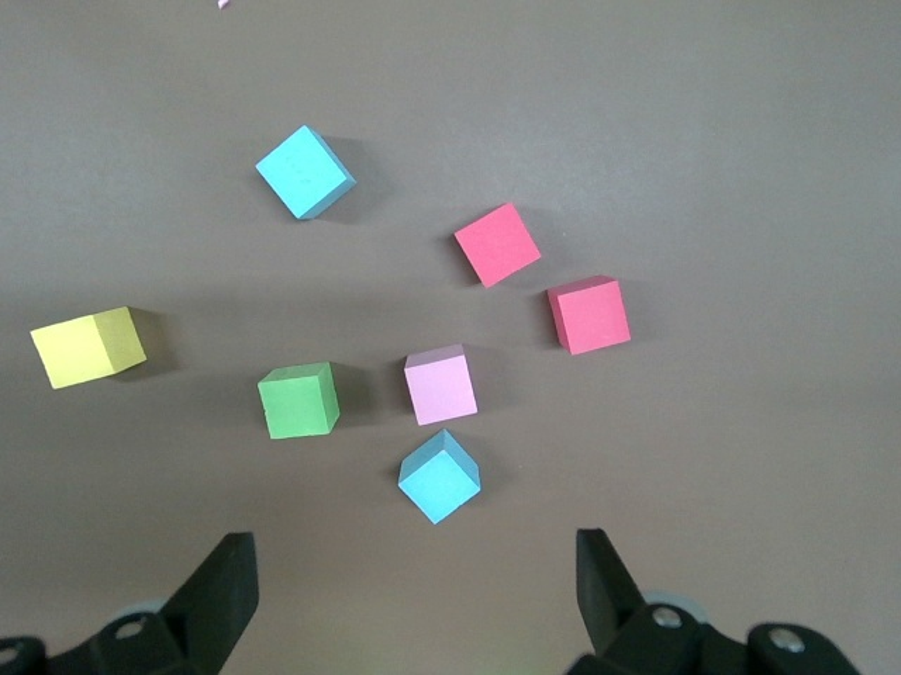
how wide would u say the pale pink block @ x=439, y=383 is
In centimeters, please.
roughly 5.8 cm
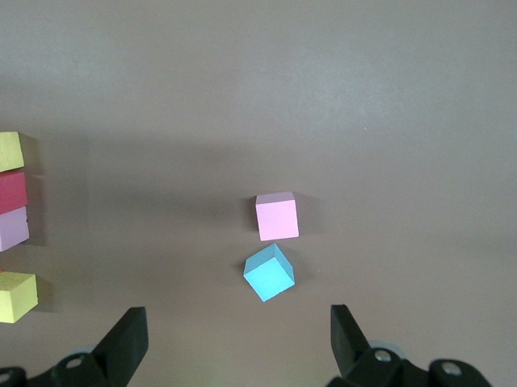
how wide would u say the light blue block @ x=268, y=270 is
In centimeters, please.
roughly 7.5 cm
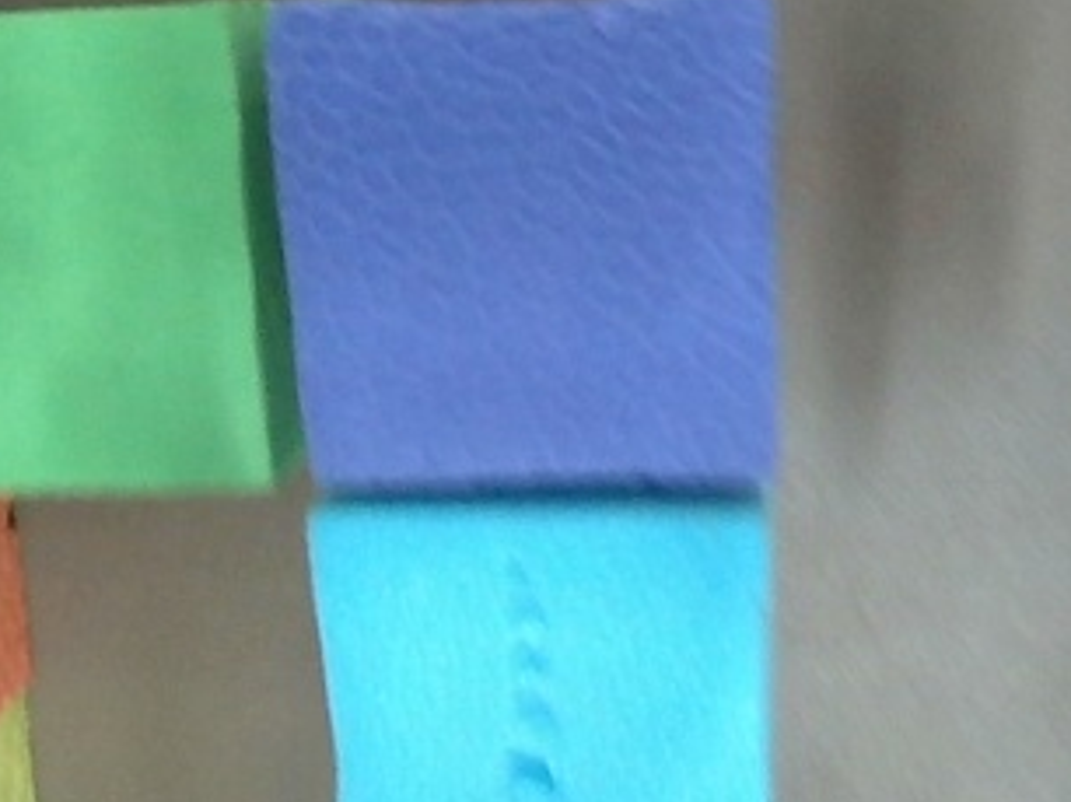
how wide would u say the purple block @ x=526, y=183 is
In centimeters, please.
roughly 5.7 cm
